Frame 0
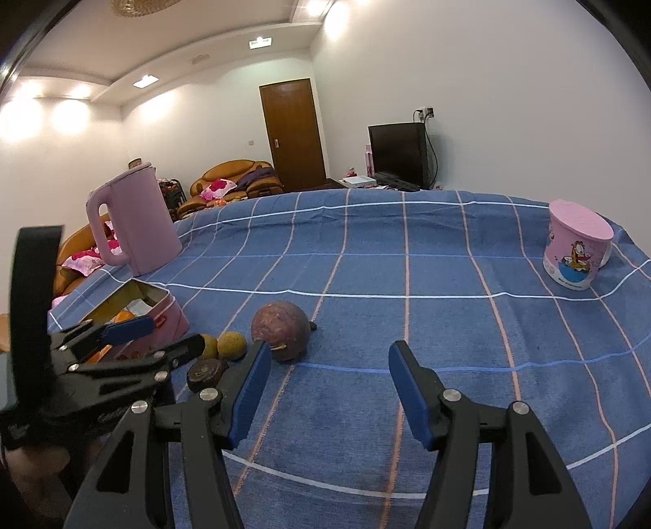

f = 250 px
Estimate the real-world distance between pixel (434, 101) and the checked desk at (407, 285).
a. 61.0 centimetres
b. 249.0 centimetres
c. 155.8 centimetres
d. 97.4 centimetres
c
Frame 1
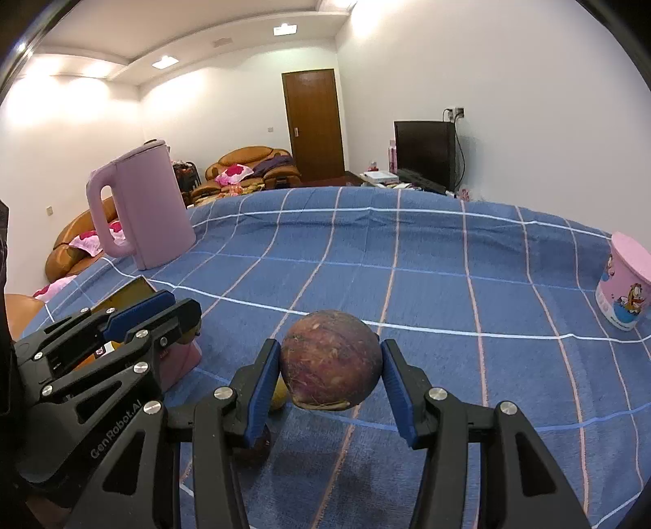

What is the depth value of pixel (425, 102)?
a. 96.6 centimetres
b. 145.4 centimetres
b
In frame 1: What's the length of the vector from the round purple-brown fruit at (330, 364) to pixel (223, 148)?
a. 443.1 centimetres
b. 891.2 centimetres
a
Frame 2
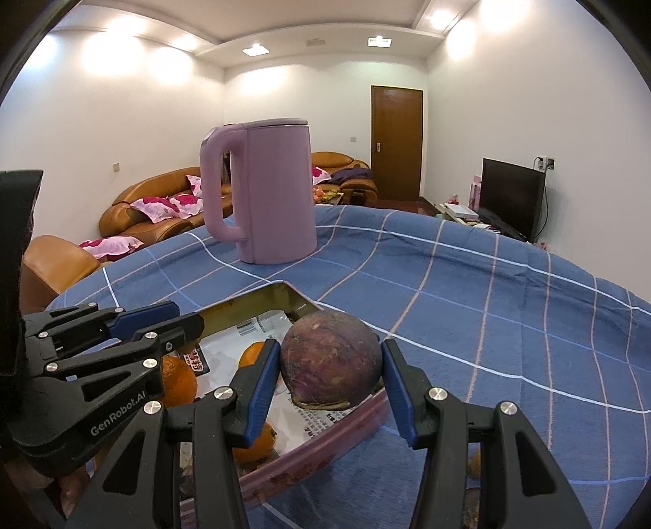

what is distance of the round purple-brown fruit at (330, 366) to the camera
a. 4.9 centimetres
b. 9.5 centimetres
b
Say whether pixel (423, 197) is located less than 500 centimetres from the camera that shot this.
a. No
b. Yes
b
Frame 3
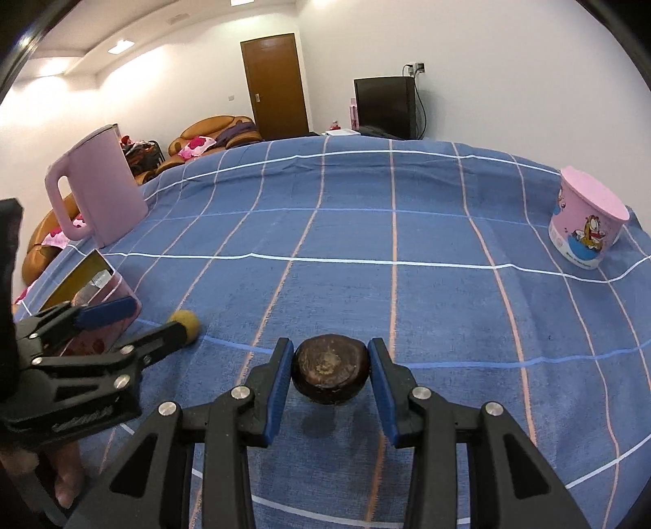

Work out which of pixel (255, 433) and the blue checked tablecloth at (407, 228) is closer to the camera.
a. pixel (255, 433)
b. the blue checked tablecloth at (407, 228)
a
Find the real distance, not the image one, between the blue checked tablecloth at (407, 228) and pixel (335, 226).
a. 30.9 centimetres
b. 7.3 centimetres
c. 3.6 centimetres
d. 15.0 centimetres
b
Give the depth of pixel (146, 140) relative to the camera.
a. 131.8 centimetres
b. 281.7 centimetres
b
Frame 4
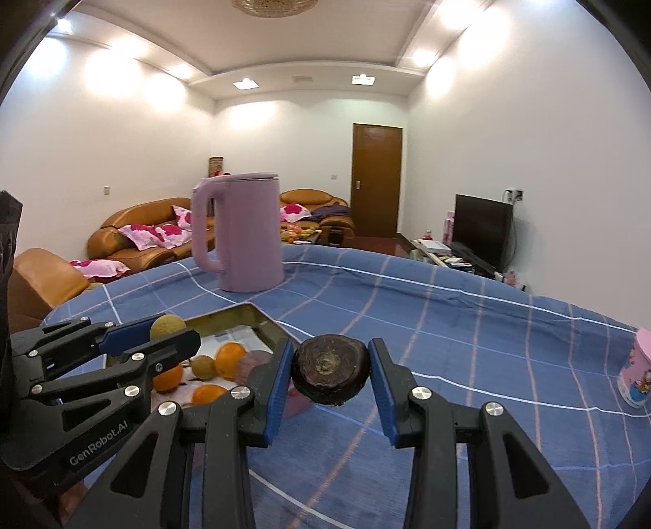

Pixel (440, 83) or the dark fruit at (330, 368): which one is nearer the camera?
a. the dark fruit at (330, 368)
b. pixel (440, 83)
a
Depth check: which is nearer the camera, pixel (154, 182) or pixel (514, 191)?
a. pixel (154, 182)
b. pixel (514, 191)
b
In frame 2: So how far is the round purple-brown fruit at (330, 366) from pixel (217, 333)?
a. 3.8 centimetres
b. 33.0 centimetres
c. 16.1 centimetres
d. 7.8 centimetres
c
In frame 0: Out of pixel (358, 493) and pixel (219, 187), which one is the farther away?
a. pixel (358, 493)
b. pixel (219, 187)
b
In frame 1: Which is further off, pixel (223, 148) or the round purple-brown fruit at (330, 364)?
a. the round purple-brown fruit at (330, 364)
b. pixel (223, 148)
b
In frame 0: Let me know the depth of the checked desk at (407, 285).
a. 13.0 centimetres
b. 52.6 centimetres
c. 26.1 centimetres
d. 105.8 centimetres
c
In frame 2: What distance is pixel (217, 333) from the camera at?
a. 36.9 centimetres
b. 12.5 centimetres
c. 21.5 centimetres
c
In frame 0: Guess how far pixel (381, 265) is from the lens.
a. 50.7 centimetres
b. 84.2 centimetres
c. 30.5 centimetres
c
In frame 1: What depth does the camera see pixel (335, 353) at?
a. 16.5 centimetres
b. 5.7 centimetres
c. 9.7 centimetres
c
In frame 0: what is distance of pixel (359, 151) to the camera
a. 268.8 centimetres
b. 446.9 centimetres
a
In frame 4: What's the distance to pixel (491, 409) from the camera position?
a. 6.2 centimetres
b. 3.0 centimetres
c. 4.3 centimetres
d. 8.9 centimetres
a
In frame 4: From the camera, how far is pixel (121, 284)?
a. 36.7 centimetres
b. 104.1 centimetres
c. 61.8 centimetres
a
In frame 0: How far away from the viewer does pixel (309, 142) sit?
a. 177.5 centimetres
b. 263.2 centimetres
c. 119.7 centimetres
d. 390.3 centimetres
d
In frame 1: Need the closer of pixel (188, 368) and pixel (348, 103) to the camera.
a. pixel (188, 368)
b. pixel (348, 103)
a
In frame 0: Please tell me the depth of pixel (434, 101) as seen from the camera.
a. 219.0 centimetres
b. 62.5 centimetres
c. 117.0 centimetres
c
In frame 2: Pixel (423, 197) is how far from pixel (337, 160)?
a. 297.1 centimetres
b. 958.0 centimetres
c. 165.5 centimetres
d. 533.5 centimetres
c
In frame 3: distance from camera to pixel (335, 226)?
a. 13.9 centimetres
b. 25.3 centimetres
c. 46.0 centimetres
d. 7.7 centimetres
b
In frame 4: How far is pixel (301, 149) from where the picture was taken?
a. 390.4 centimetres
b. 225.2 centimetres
a
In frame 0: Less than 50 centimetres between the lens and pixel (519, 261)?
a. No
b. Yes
b
